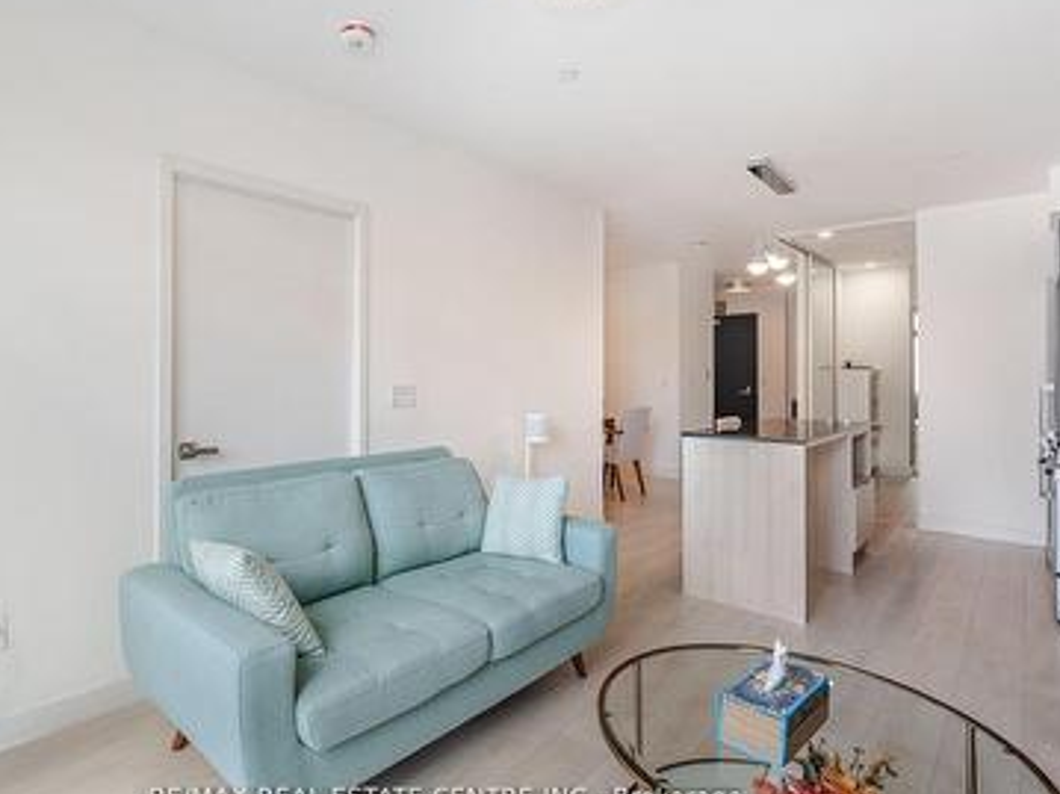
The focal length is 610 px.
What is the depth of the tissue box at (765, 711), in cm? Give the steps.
Edge pixels: (717, 713), (829, 713)
Physical size ≈ 27.4 cm
Apparent size = 829 - 717 = 112 px
Depth = focal length × physical size / apparent size = 610 × 27.4 / 112 = 149.2 cm
